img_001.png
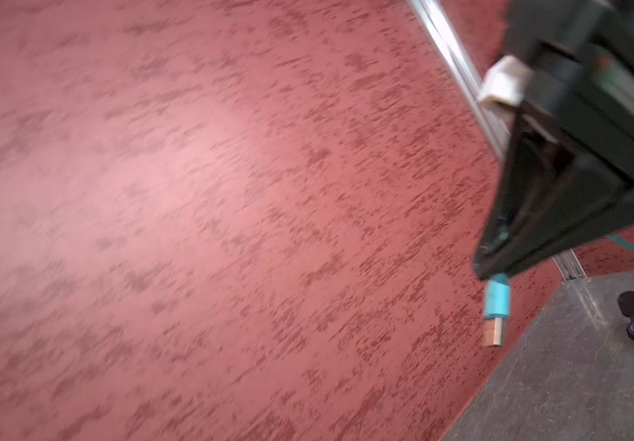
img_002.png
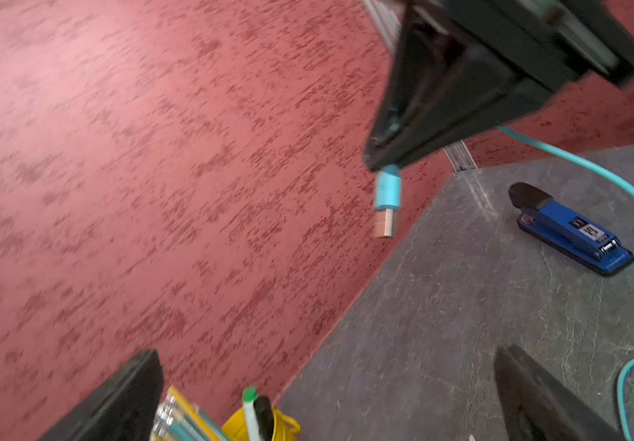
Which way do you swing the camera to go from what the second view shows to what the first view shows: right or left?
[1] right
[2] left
[2]
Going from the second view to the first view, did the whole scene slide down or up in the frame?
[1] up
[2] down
[2]
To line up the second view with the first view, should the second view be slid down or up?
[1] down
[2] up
[1]
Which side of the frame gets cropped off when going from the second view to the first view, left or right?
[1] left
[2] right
[2]
